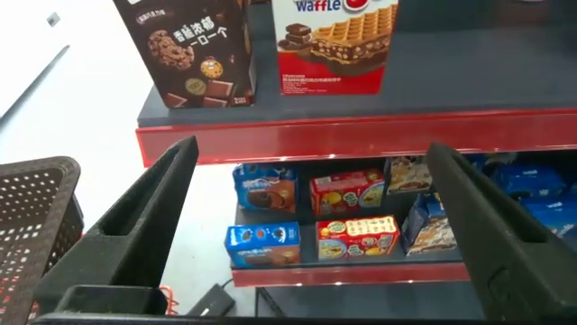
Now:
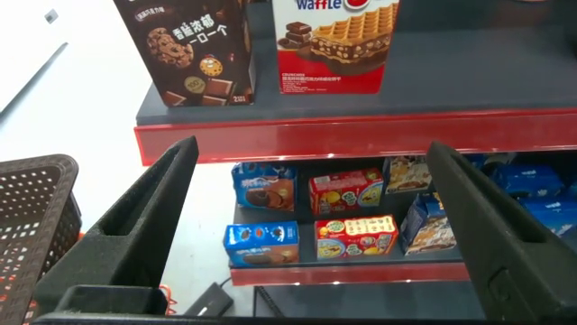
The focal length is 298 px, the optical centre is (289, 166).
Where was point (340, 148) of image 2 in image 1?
[341, 149]
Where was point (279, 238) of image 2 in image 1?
[280, 239]
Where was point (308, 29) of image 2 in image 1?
[308, 30]
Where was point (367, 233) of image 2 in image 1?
[368, 233]
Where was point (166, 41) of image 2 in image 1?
[167, 43]
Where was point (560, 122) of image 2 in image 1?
[560, 121]
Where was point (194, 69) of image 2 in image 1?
[195, 71]
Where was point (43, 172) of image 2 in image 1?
[46, 174]
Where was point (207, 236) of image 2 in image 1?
[209, 238]
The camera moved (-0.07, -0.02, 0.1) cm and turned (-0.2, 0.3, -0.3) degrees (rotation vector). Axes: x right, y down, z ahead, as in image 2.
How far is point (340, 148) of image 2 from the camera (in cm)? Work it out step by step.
Match in image 1: (341, 149)
Lens distortion: small
Corrected for the turn = (341, 149) rotated by (0.2, -0.3, 0.3) degrees = (339, 148)
Disparity in x = 339 - 340 = -1 px, too small to triangulate
Depth by eye ≈ 26.9 cm
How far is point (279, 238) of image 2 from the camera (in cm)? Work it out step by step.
Match in image 1: (280, 239)
Lens distortion: small
Corrected for the turn = (280, 239) rotated by (0.2, -0.3, 0.3) degrees = (278, 238)
Disparity in x = 278 - 279 = -1 px, too small to triangulate
Depth by eye ≈ 51.6 cm
